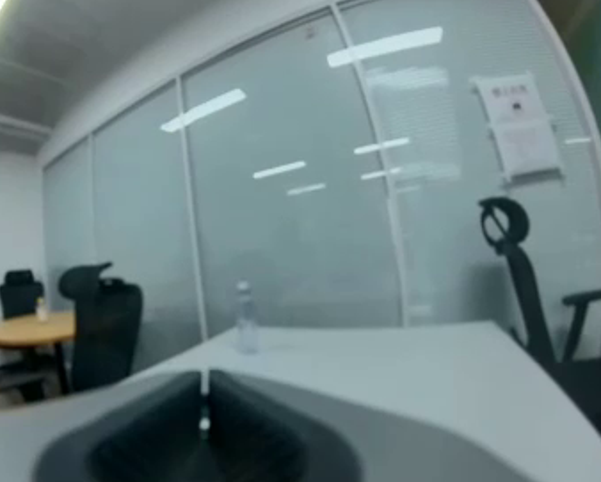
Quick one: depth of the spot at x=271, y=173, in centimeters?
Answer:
139.3 cm
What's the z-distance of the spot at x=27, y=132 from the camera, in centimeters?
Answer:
178.8 cm
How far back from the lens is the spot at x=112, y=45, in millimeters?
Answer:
1748 mm
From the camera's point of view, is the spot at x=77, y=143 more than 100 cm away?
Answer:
Yes
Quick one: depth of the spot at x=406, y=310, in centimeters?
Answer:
122.1 cm
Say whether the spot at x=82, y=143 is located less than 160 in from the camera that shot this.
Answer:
Yes
